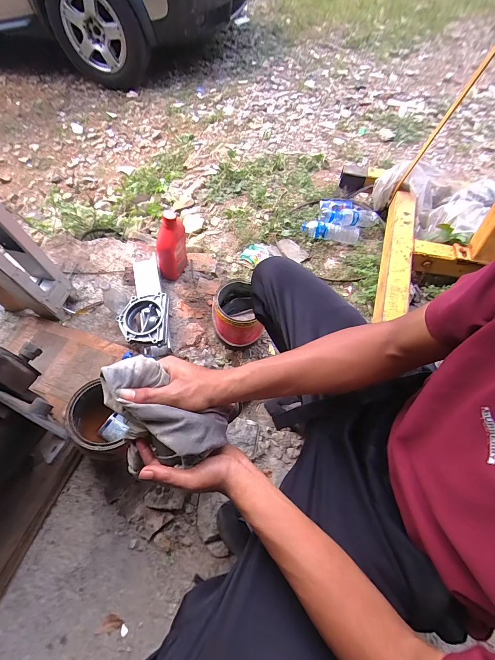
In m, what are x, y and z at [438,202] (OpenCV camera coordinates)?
(0.716, -0.478, 1.084)

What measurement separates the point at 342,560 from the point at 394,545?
3.16 inches

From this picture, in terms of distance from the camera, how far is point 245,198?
134.3 centimetres

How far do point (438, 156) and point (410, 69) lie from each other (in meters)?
0.977

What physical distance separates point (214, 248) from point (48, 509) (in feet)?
3.136

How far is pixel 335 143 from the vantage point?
154.8cm

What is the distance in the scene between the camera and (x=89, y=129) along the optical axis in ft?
7.320

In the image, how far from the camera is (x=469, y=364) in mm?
280

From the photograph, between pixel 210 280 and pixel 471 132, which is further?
pixel 471 132

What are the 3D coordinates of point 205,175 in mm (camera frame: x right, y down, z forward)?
(-231, -845, 1583)

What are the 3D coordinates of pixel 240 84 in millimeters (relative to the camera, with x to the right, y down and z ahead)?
(-51, -1893, 2228)

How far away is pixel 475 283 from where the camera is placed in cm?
28.8

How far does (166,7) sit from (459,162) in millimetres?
2158

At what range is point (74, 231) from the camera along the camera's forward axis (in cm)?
153.6

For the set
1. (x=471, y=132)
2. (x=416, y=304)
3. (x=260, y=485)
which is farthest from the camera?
(x=471, y=132)

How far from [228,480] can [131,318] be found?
24.72 inches

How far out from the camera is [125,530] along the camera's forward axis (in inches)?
26.44

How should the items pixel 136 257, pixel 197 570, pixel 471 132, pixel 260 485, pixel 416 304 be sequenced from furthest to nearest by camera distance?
pixel 471 132, pixel 136 257, pixel 416 304, pixel 197 570, pixel 260 485

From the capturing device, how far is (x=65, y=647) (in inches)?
22.10

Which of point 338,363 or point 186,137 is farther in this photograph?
point 186,137

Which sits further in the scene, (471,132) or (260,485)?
(471,132)

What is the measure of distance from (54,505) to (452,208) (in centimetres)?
142.2

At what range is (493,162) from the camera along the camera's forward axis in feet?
4.642
